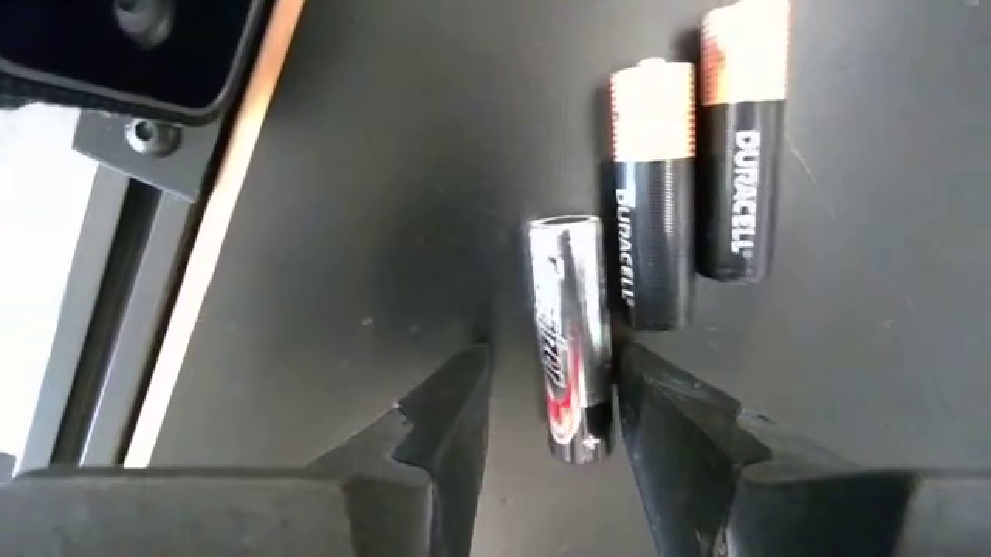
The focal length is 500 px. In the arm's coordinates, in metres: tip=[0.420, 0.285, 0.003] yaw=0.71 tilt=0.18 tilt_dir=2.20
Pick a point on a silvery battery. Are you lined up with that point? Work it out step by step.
Silvery battery: at (565, 364)
Where the gripper would land: (545, 366)
Offset right in the image ≈ 0.003 m
Offset up in the image ≈ 0.004 m
Image right, in the arm's axes = (cos(yaw), sin(yaw)) = (cos(0.71), sin(0.71)) = (0.758, 0.652)
Image up, in the arm's axes = (-sin(yaw), cos(yaw)) = (-0.652, 0.758)
Move = offset right × image right + offset up × image up = 0.003 × (0.758, 0.652) + 0.004 × (-0.652, 0.758) = (0.000, 0.005) m
Goal = tip + move = (0.420, 0.285) + (0.000, 0.005) = (0.420, 0.290) m
Length of the move = √(0.000² + 0.005²) = 0.005 m
Lined up (within 0.02 m)? 0.005 < 0.02, so yes
